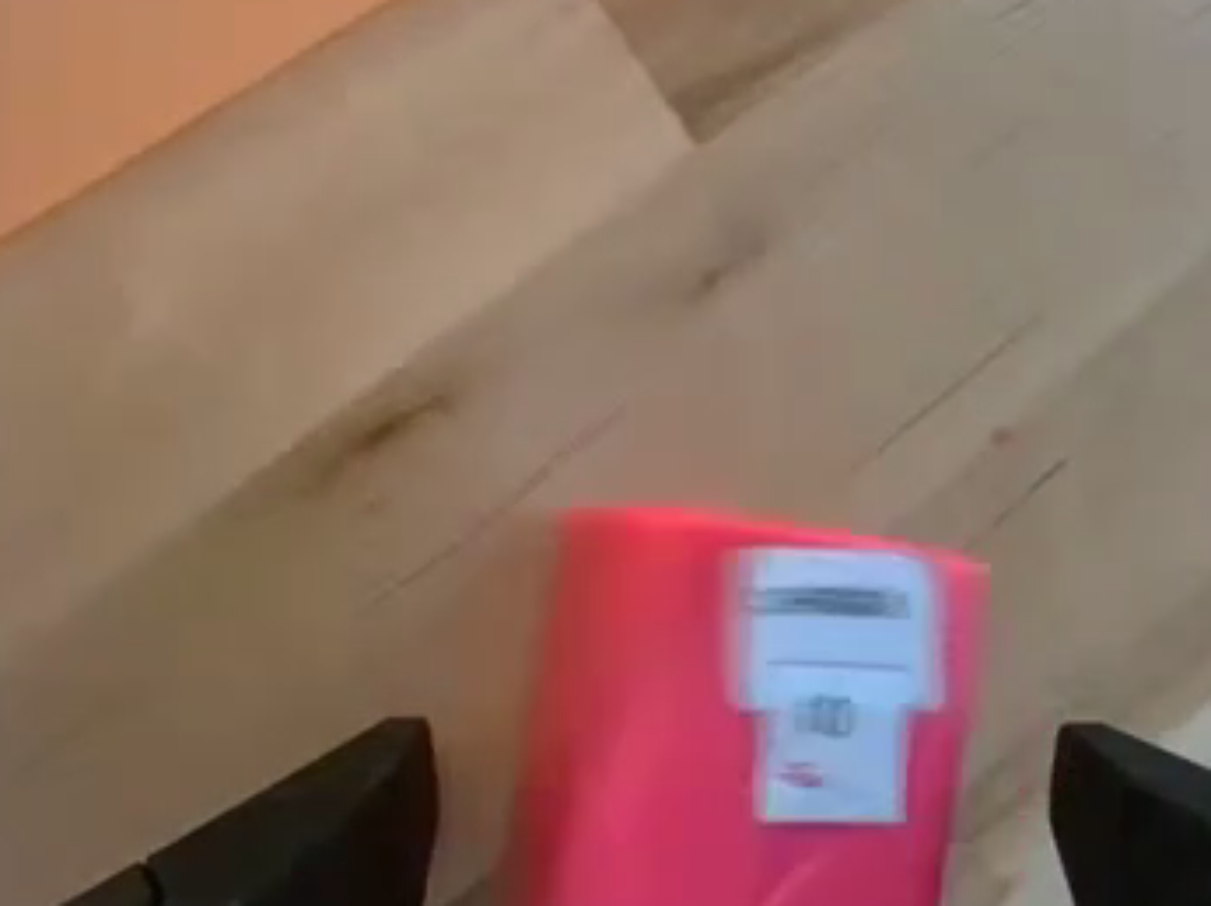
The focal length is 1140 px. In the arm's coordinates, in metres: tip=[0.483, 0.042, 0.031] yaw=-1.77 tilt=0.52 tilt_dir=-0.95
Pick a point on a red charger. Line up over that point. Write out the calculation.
Red charger: at (754, 697)
Where the gripper would land: (739, 785)
Gap right in the image ≈ -0.011 m
Gap up in the image ≈ 0.010 m
Image right, in the arm's axes = (cos(yaw), sin(yaw)) = (cos(-1.77), sin(-1.77)) = (-0.198, -0.980)
Image up, in the arm's axes = (-sin(yaw), cos(yaw)) = (0.980, -0.198)
Move = gap right × image right + gap up × image up = -0.011 × (-0.198, -0.980) + 0.010 × (0.980, -0.198) = (0.012, 0.009) m
Goal = tip + move = (0.483, 0.042) + (0.012, 0.009) = (0.495, 0.051) m
Length of the move = √(0.012² + 0.009²) = 0.015 m
Lined up to begin with (within 0.02 m)? 0.015 < 0.02, so yes
